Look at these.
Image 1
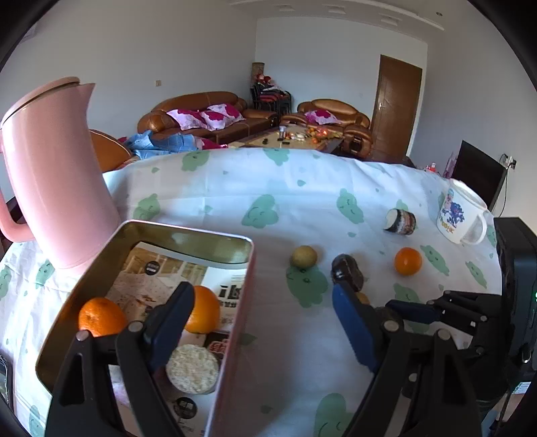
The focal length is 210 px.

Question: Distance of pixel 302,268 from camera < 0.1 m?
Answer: no

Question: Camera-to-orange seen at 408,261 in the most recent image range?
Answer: That's 0.195 m.

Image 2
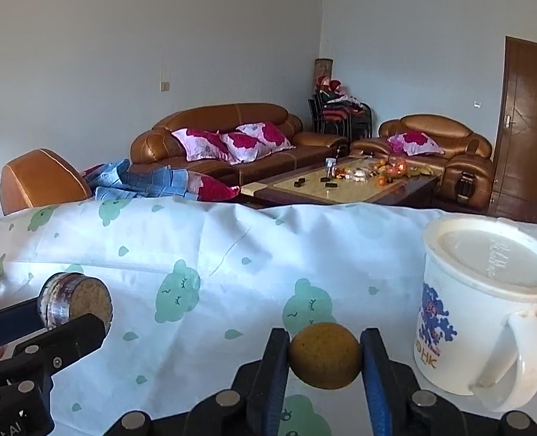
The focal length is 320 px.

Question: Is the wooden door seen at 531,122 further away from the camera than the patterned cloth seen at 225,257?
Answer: yes

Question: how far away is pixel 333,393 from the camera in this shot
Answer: Approximately 0.172 m.

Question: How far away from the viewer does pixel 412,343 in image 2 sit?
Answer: It's about 0.207 m away.

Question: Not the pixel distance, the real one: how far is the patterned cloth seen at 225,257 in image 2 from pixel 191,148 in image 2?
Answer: Close to 2.219 m.

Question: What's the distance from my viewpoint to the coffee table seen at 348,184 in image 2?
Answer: About 1.700 m.

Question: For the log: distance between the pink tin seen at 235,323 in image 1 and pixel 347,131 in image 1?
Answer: approx 3.334 m

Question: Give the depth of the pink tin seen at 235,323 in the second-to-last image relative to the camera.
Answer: It's 0.122 m away.

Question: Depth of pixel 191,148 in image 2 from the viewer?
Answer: It's 2.356 m away.

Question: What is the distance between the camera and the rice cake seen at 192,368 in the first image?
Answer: Maybe 0.100 m.

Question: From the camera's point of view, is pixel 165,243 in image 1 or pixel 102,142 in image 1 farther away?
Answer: The farther one is pixel 102,142 in image 1.

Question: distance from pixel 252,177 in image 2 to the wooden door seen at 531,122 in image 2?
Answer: I get 3.329 m.

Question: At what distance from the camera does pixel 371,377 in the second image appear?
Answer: About 0.085 m from the camera.

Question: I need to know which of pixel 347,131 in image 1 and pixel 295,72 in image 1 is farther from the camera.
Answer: That would be pixel 295,72 in image 1.

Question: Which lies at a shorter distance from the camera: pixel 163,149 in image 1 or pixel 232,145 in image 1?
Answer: Pixel 163,149 in image 1 is nearer the lens.

